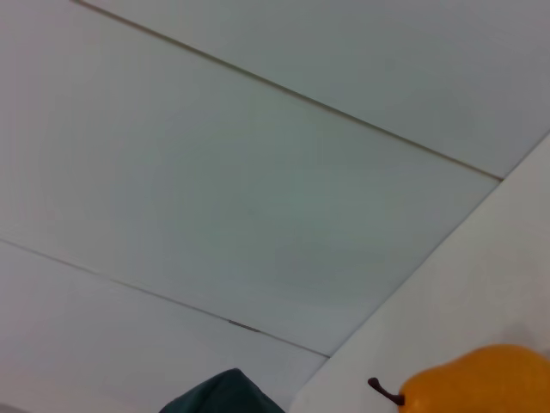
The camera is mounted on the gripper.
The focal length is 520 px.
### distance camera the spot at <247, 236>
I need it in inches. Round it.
Around 21 in.

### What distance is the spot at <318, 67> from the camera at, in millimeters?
375 mm from the camera.

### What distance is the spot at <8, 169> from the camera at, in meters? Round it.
It's roughly 0.52 m from the lens.

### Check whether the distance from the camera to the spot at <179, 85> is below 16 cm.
No.

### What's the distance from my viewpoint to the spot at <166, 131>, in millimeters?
Around 443 mm.

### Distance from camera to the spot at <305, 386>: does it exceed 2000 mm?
No.

